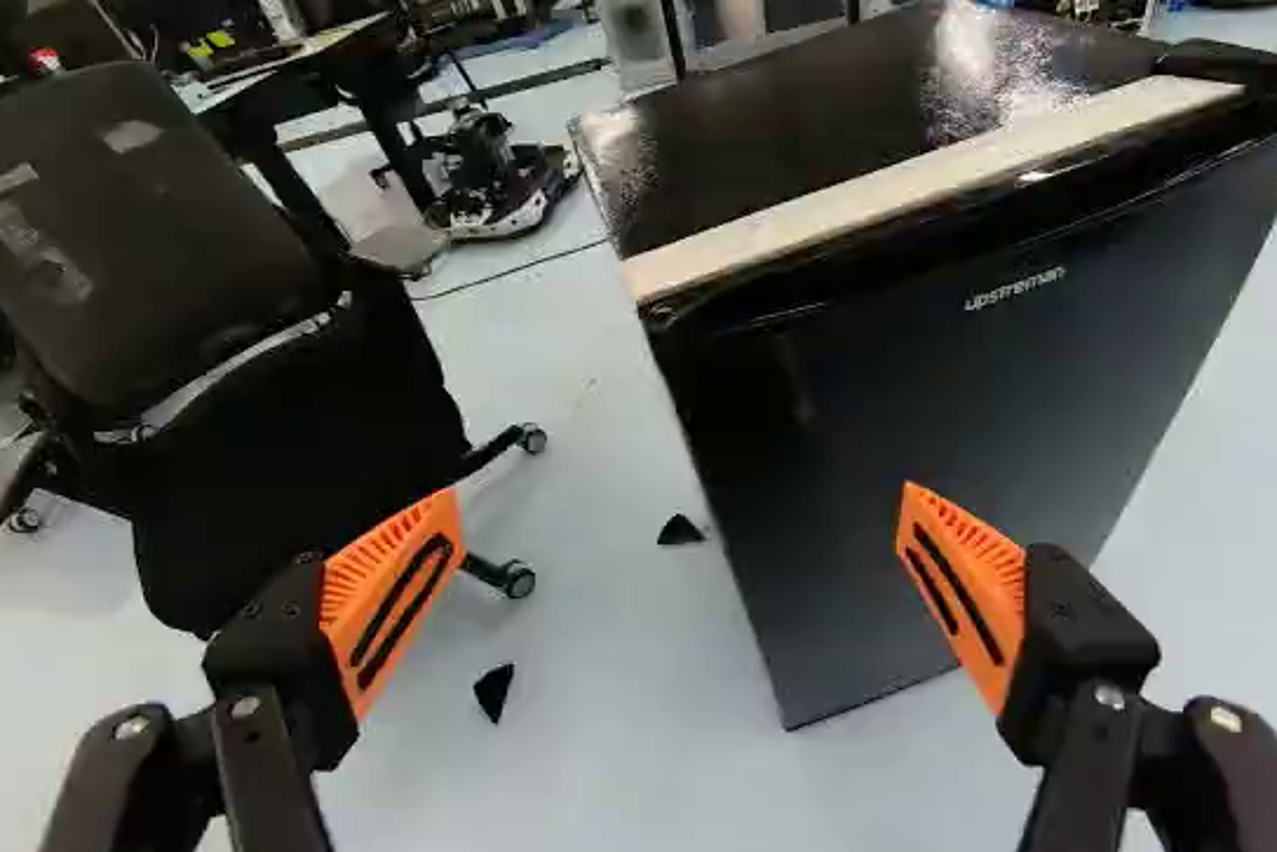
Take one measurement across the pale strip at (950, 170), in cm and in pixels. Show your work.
Physical span ~ 40.3 cm
Endpoints: (630, 283), (1208, 80)
Span in pixels = sqrt((1208 - 630)**2 + (283 - 80)**2) = 613 px
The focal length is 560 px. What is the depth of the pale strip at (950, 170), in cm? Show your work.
Distance from the camera = focal length * physical span / span in pixels = 560 * 40.3 / 613 = 36.8 cm
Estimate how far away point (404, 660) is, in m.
1.080
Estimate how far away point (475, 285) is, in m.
2.112
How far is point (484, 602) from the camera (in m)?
1.130
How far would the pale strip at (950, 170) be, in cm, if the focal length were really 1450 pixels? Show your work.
Distance from the camera = focal length * physical span / span in pixels = 1450 * 40.3 / 613 = 95.3 cm
